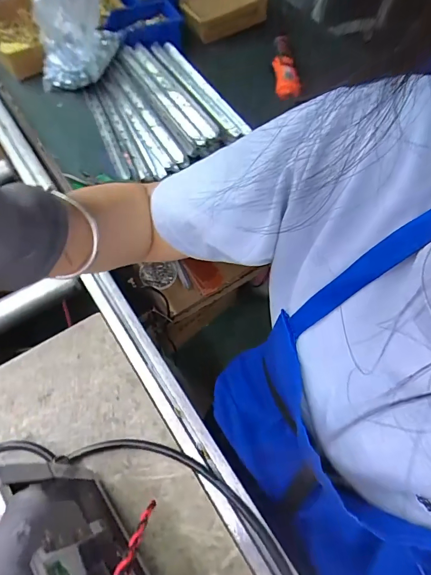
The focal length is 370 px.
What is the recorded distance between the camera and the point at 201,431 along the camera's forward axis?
48.4 centimetres

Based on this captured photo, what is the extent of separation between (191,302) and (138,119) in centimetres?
45.8

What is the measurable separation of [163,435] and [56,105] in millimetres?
667

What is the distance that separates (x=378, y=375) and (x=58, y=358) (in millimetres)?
436

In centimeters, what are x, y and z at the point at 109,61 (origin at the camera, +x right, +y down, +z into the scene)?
(-21.2, -45.2, 74.0)

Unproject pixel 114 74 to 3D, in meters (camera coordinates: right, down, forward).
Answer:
(-0.205, -0.434, 0.751)

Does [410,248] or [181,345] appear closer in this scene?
[410,248]

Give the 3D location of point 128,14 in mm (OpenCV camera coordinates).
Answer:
(-193, -606, 820)

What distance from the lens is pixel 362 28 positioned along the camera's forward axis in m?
2.212

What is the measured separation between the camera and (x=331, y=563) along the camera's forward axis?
462 mm

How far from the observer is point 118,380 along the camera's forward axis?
511 mm

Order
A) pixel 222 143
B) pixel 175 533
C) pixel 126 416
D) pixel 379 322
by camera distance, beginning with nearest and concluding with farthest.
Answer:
pixel 379 322, pixel 175 533, pixel 126 416, pixel 222 143

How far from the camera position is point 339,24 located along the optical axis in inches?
82.85

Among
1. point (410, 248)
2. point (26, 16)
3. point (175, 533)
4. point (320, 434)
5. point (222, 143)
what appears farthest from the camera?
point (26, 16)

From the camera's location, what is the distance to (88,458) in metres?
0.462

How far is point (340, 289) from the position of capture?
0.833ft

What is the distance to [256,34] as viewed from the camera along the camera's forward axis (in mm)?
956

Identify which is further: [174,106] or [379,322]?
[174,106]

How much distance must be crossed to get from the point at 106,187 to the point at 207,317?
0.946 m

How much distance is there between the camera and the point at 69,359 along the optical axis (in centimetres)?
52.3

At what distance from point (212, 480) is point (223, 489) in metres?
0.016

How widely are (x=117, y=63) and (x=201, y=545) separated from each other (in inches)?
33.32

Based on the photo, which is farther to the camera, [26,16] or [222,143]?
[26,16]
